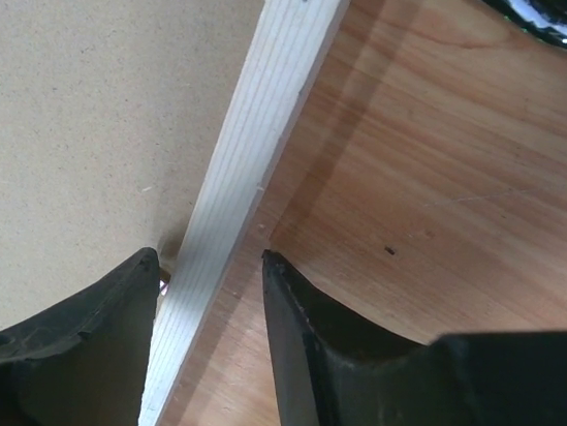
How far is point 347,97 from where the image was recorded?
0.119 metres

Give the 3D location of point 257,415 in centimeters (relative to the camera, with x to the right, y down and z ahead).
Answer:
(-1.2, 8.8, 19.4)

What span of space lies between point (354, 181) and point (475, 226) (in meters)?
0.035

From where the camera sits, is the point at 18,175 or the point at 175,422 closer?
the point at 18,175

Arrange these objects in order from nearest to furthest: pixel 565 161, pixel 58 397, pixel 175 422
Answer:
pixel 58 397
pixel 565 161
pixel 175 422

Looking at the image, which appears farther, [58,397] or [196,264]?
[196,264]

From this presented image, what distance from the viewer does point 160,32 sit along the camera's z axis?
123mm

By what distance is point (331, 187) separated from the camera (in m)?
0.133

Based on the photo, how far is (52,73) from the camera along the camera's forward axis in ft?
0.454

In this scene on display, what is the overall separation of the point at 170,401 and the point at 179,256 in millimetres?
93

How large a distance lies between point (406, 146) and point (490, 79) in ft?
0.080

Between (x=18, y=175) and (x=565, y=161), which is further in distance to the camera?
(x=18, y=175)

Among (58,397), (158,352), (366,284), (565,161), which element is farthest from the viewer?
(158,352)

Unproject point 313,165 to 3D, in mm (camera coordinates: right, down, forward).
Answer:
(8, -14, 131)

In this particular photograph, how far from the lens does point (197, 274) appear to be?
0.151 metres

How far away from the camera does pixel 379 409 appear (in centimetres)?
4.8

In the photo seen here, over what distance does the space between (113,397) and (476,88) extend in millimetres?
109

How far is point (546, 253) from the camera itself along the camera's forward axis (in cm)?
12.7

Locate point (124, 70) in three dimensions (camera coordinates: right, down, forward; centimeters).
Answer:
(-4.9, -4.4, 13.1)

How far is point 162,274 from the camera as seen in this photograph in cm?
15.8

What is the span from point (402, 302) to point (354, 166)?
0.048 m

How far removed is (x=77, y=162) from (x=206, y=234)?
5.6 centimetres

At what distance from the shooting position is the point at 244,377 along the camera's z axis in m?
0.185
